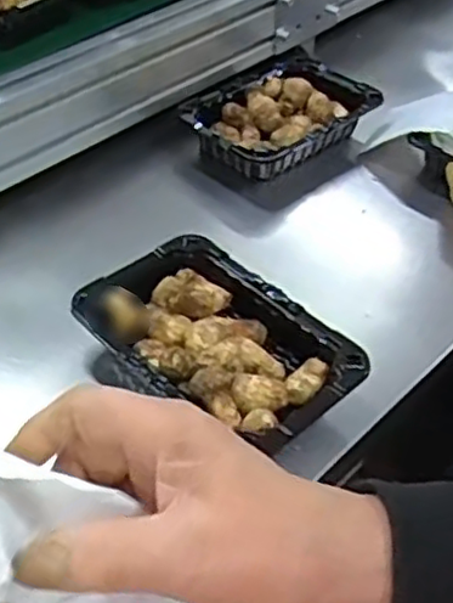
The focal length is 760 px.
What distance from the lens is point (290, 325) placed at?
0.550 meters

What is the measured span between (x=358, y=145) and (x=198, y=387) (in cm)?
37.4

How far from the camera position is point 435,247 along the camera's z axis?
661 millimetres

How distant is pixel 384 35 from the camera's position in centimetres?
96.6

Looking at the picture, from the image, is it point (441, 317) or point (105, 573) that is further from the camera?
point (441, 317)

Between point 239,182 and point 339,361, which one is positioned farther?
point 239,182

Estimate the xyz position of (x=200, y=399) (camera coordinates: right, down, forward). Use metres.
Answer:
(-0.017, 0.062, 0.495)

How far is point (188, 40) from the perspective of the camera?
2.420 ft

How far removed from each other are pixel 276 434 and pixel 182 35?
1.419 feet

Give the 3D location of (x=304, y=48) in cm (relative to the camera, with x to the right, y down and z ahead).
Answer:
(9.1, -29.6, 87.6)

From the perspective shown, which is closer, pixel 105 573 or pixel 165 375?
pixel 105 573

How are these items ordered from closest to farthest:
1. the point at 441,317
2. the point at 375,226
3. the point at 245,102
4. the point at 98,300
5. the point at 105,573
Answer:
the point at 105,573 < the point at 98,300 < the point at 441,317 < the point at 375,226 < the point at 245,102

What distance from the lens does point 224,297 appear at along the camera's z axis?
568 mm

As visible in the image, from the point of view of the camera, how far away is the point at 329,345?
53.1cm

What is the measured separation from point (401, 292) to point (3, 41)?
39.3 centimetres

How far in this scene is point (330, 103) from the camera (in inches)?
30.26

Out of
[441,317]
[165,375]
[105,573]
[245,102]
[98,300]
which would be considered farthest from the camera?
[245,102]

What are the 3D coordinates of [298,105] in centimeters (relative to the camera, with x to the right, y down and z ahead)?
(7.3, -19.8, 76.2)

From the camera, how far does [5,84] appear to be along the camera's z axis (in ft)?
1.975

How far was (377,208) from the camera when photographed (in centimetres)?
70.0

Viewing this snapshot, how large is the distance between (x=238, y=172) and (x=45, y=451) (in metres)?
0.466

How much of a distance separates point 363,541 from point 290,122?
535mm

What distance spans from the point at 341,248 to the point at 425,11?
517 millimetres
